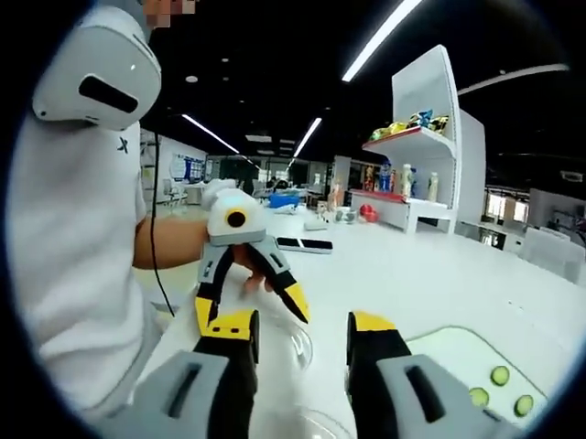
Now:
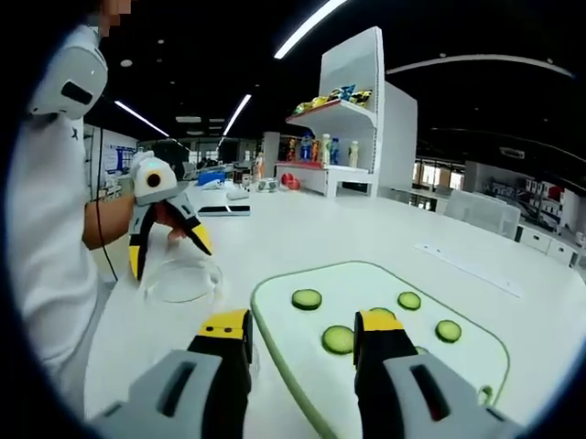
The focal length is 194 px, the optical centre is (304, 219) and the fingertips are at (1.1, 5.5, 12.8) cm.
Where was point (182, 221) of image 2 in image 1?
[270, 274]
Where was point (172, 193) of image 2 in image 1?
[258, 237]
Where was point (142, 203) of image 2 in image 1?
[217, 243]
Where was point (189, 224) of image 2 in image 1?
[279, 281]
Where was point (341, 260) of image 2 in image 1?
[438, 324]
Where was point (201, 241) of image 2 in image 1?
[296, 304]
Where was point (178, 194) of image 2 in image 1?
[264, 238]
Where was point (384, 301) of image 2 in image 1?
[479, 377]
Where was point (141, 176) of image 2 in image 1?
[219, 209]
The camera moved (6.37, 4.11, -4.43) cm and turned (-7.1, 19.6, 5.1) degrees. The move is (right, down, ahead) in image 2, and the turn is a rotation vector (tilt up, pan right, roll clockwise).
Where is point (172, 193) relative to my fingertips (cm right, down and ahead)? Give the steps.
Same point in image 1: (258, 237)
Lens distortion: too large to triangulate
Depth by eye ≈ 22.6 cm
Right of the camera ≈ -18.7 cm
Down from the camera ≈ -3.8 cm
From the fingertips = (right, down, depth) − fingertips = (-18.7, -3.8, 22.6) − (1.1, 5.5, 12.8) = (-19.8, -9.3, 9.8) cm
Is that point where the fingertips would close? no
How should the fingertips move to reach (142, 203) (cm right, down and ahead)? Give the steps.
Same point in image 1: (217, 243)
Lens distortion: too large to triangulate
Depth by eye ≈ 19.3 cm
Right of the camera ≈ -22.0 cm
Down from the camera ≈ -2.2 cm
From the fingertips = (right, down, depth) − fingertips = (-22.0, -2.2, 19.3) − (1.1, 5.5, 12.8) = (-23.1, -7.7, 6.5) cm
Is that point where the fingertips would close? no
